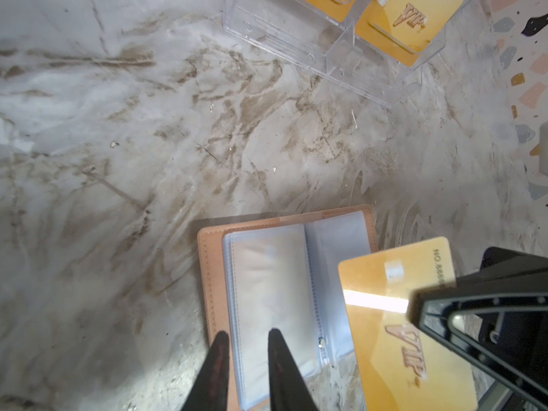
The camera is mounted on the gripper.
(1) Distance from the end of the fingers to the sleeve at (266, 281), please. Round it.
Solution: approximately 5 cm
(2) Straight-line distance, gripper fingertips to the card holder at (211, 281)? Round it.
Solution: approximately 5 cm
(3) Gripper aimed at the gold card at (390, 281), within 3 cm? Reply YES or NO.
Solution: NO
